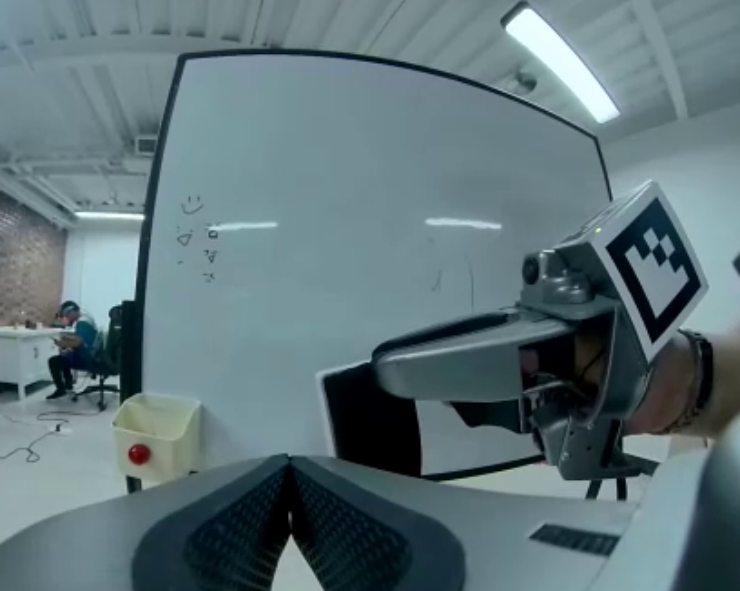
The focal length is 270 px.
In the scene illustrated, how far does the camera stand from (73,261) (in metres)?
2.529

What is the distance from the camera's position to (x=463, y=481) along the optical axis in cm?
50.9

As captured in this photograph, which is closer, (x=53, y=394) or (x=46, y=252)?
(x=53, y=394)

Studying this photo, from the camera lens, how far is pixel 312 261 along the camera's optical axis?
457 mm

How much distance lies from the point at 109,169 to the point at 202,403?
11.238 feet

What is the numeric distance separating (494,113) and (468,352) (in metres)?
0.736

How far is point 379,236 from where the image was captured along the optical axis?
0.497 metres

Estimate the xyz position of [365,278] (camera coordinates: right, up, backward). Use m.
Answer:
(-0.007, 0.030, -0.482)

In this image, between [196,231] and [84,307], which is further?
[84,307]

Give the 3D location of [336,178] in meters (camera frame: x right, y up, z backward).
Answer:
(-0.054, 0.215, -0.483)

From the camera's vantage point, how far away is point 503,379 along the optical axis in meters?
0.128

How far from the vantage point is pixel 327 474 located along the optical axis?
86 mm

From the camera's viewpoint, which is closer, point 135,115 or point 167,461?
point 167,461

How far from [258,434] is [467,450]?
1.364 feet

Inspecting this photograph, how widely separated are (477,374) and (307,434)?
1.290 ft

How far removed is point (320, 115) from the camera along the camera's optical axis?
0.487 metres

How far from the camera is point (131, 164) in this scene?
200.5 cm
